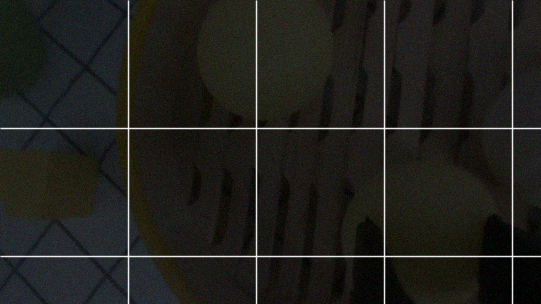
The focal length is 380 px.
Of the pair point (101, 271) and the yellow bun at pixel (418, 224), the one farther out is point (101, 271).
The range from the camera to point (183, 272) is 142 mm.
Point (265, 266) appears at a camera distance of 171 mm.
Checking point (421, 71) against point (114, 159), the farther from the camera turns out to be point (114, 159).
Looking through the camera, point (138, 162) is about 148 mm away.
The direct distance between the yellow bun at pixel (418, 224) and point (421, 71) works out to 79 mm.
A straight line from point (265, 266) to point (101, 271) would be 106 mm long.
